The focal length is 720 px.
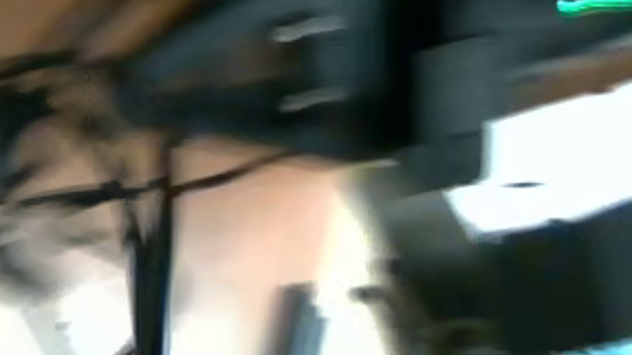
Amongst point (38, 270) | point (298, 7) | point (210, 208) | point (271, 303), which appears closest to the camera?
point (298, 7)

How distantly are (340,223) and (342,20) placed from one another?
0.631 metres

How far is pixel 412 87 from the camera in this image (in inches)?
8.06

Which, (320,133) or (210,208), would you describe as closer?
(320,133)

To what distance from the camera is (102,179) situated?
498 millimetres

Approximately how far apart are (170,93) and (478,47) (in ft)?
0.273

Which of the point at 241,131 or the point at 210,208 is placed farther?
the point at 210,208

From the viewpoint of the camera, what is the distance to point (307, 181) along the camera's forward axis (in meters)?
0.778

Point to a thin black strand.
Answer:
(153,294)

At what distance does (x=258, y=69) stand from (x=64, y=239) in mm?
298

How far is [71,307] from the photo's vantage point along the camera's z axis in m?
0.442

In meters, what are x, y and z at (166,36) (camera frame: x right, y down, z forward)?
(-0.043, -0.040, 0.200)

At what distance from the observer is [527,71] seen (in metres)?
0.206

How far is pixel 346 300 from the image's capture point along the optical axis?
73.9cm

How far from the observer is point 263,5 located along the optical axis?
0.634ft

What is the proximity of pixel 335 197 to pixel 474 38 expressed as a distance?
632 millimetres

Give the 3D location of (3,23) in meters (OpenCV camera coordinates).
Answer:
(-0.209, -0.105, 0.452)

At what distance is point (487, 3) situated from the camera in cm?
19.7
